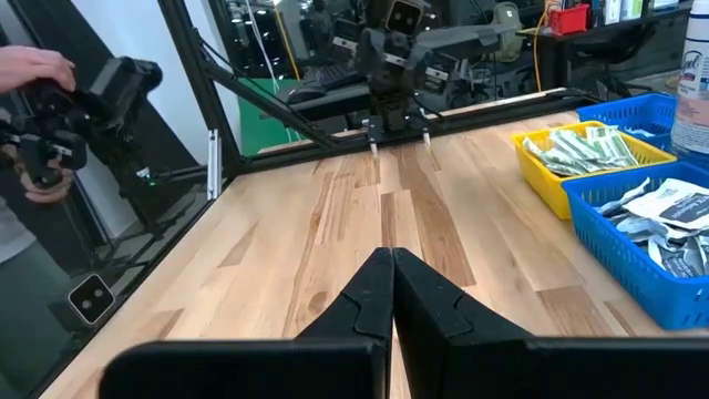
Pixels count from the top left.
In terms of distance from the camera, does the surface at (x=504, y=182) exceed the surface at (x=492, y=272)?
yep
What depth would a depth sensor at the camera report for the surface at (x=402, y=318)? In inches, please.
3.4
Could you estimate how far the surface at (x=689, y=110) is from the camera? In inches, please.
12.4
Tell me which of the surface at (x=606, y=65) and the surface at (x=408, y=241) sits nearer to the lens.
surface at (x=408, y=241)
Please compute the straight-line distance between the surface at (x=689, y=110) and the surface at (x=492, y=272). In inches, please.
8.9
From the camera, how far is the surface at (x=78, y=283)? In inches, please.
14.9
